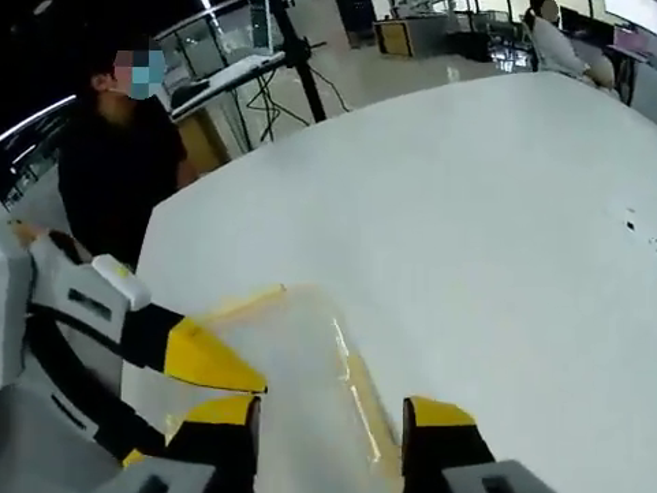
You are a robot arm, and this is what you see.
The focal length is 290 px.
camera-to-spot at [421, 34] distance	330.2 cm.
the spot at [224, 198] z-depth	41.2 cm.
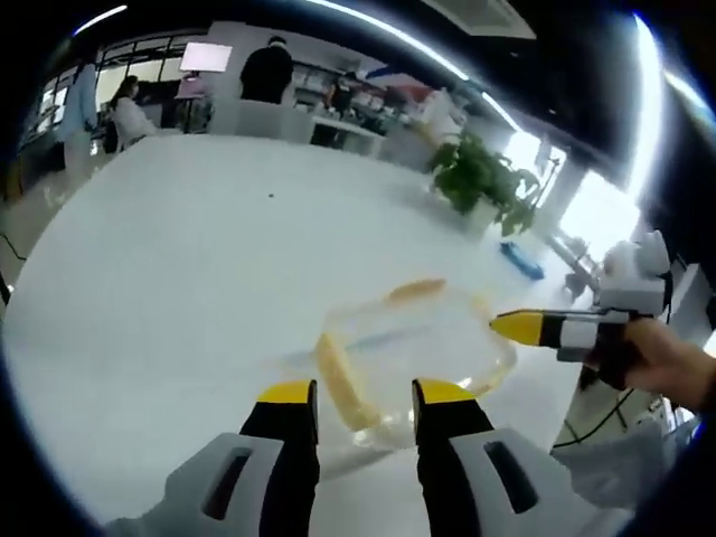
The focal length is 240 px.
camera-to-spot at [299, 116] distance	84.9 cm.
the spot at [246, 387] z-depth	15.4 cm.
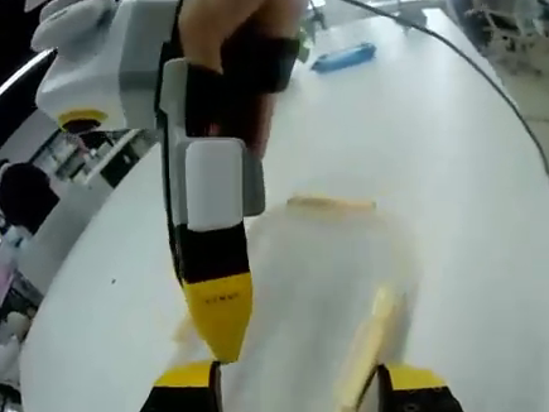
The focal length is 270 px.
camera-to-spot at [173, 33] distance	8.9 cm.
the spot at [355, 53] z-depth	59.6 cm.
